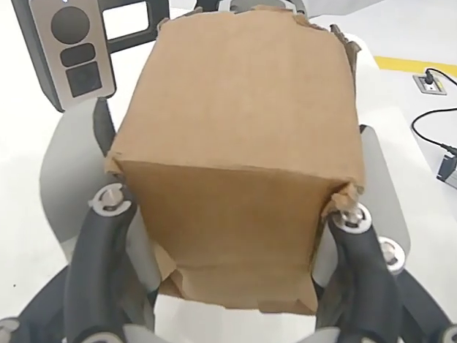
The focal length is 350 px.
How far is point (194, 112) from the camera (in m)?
0.103
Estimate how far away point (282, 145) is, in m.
0.095
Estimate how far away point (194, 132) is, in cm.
9.8
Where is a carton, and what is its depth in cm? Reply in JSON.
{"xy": [236, 147], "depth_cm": 9.4}
